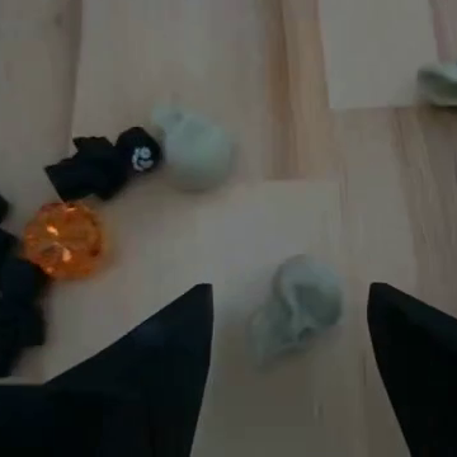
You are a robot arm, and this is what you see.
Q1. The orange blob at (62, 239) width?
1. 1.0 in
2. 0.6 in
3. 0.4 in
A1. 1

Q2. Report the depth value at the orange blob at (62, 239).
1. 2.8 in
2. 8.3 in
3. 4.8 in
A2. 3

